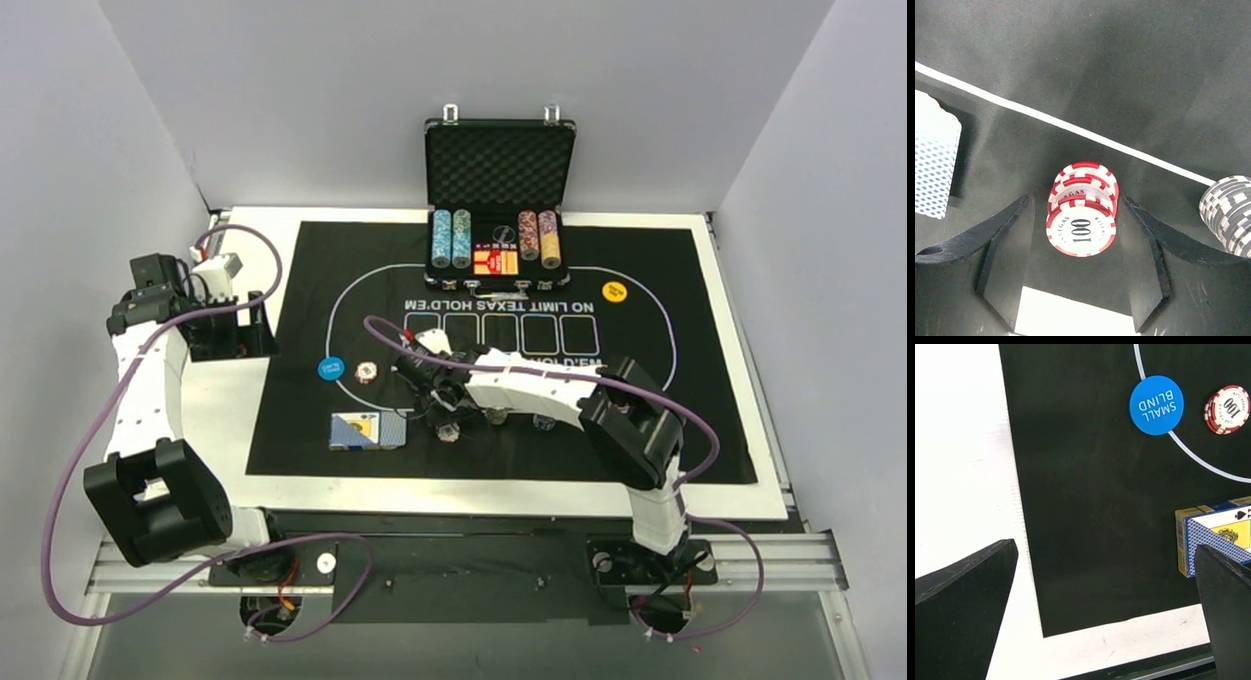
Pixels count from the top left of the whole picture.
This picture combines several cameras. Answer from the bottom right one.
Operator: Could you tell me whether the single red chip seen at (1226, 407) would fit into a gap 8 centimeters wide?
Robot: Yes
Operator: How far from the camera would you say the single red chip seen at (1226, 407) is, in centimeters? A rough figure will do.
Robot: I'd say 30 centimeters.
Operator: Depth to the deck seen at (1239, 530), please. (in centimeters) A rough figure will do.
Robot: I'd estimate 33 centimeters.
